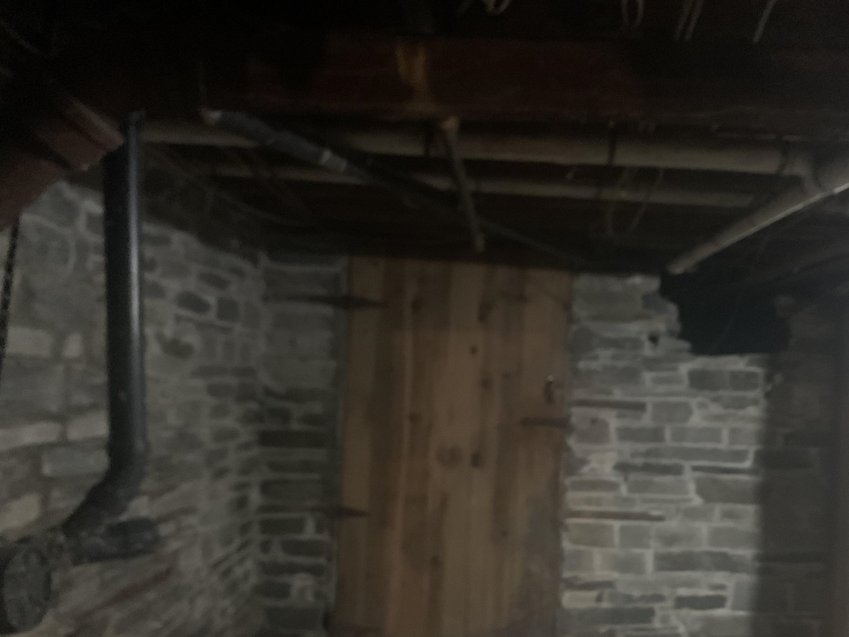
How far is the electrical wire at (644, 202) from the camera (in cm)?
216.6
